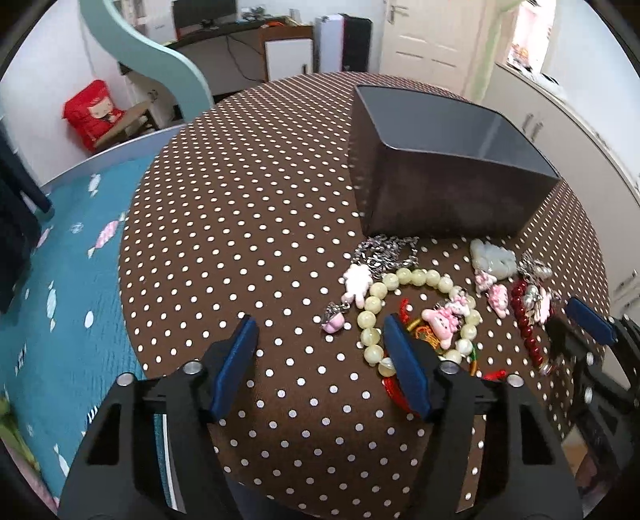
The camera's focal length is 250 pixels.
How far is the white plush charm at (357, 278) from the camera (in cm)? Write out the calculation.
Physical size ≈ 2.3 cm
Opposite edges: (349, 303), (363, 264)
Size in pixels = √((363 − 349)² + (303 − 264)²) = 41 px
Distance = focal length × physical size ÷ size in pixels = 250 × 2.3 ÷ 41 = 14.0 cm
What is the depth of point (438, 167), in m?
0.106
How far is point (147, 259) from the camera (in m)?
0.146
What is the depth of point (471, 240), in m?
0.157
